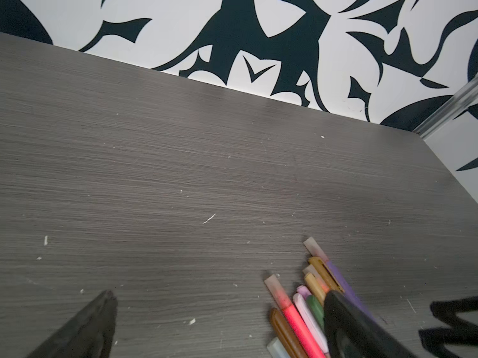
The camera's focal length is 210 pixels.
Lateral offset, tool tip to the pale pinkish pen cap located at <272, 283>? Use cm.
Right: 7.0 centimetres
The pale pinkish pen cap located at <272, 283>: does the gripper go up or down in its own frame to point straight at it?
Down
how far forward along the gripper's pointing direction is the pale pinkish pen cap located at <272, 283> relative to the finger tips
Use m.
Approximately 0.122 metres
